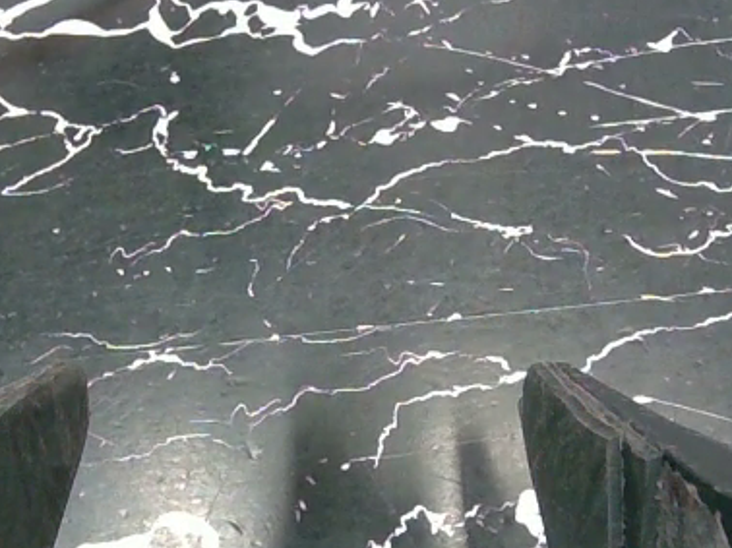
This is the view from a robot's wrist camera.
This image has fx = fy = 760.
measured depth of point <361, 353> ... 24.8 centimeters.
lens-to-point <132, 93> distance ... 28.1 centimeters.
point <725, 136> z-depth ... 26.2 centimeters.
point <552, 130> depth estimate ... 26.7 centimeters.
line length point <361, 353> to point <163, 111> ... 11.6 centimeters.
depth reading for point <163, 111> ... 27.8 centimeters.
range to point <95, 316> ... 25.6 centimeters.
